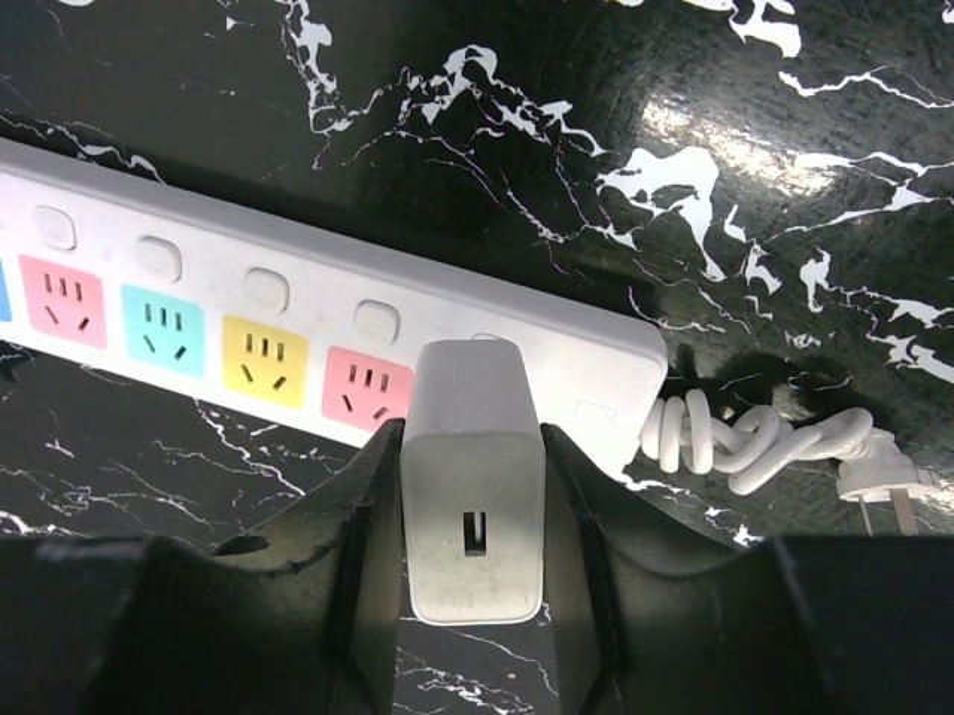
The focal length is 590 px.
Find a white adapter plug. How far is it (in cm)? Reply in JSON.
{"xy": [471, 453], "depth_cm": 12.1}
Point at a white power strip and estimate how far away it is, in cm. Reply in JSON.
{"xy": [273, 319], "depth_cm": 21.6}
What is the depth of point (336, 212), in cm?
22.4
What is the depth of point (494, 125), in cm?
20.0
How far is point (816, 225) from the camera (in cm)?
19.8
